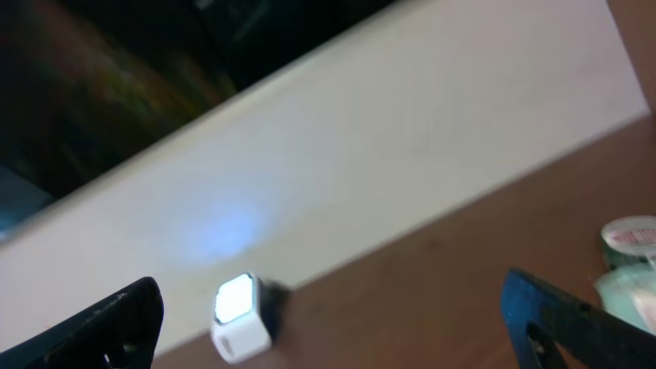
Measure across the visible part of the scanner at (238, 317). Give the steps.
Real size ~ 11.9 cm
Edge pixels: (213, 310), (280, 329)
Apparent size = sqrt((280 - 213)**2 + (329 - 310)**2) = 70 px
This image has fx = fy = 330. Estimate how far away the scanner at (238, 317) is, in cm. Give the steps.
Depth = focal length * real size / apparent size = 330 * 11.9 / 70 = 56.1 cm
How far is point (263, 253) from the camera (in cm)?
65.5
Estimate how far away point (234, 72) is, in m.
0.712
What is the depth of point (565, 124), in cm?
60.8
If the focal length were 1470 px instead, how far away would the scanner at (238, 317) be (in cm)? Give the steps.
Depth = focal length * real size / apparent size = 1470 * 11.9 / 70 = 249.9 cm
